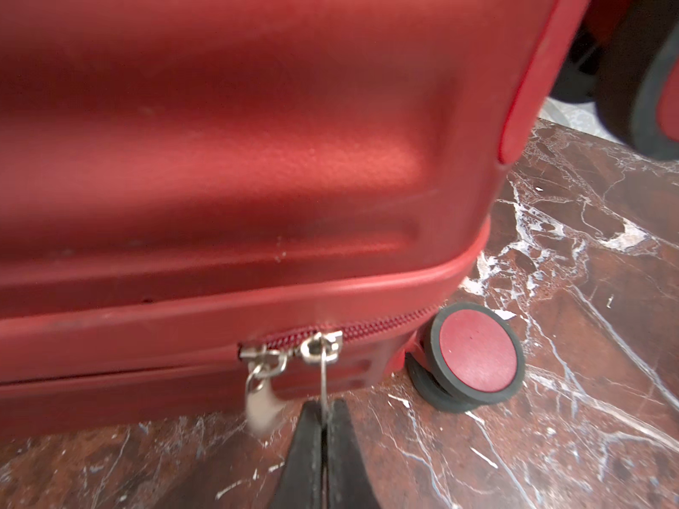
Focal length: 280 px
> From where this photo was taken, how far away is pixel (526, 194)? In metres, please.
0.353
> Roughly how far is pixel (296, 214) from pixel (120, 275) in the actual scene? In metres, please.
0.044
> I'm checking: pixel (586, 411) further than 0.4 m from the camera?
no
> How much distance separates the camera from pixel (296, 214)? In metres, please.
0.063
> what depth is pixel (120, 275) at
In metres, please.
0.064
